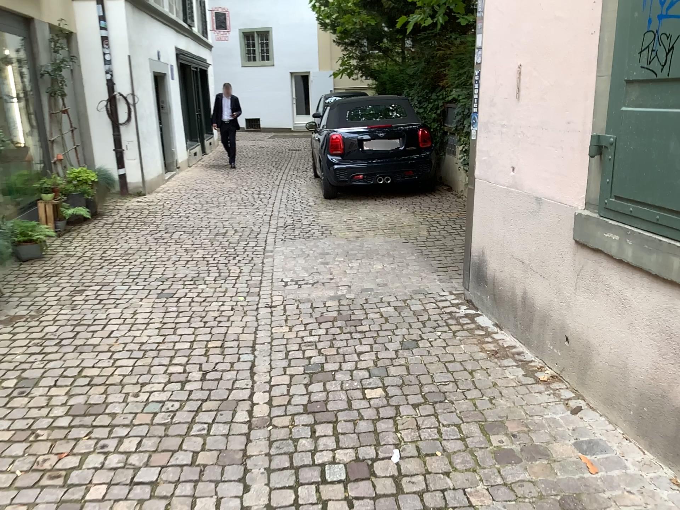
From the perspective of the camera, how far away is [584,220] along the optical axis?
247 cm

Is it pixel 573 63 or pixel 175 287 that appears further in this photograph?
pixel 175 287

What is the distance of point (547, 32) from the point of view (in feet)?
9.23

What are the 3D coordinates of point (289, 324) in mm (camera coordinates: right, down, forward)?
(-299, 460, 3777)

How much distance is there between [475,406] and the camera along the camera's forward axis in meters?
2.70

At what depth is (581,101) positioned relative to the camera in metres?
2.57

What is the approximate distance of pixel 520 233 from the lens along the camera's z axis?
3.22 meters

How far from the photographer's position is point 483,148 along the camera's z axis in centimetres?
361

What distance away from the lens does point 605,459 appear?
2.29 metres

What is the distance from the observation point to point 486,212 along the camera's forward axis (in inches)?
143

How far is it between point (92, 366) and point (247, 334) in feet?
3.02

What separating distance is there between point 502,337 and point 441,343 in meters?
0.37

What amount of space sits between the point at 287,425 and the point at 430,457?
26.8 inches

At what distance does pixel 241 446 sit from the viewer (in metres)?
2.47

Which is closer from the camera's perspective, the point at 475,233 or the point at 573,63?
the point at 573,63

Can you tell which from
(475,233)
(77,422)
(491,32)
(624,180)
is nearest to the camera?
(624,180)

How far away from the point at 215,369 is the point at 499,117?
2.20 meters

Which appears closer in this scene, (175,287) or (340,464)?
(340,464)

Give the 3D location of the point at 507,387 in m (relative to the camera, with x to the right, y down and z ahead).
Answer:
(0.87, 0.67, 2.85)

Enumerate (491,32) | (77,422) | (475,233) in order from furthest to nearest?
(475,233)
(491,32)
(77,422)

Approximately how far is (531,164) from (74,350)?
286cm

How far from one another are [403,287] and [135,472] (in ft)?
8.53

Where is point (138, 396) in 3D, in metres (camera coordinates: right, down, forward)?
(-1.00, 0.72, 2.89)
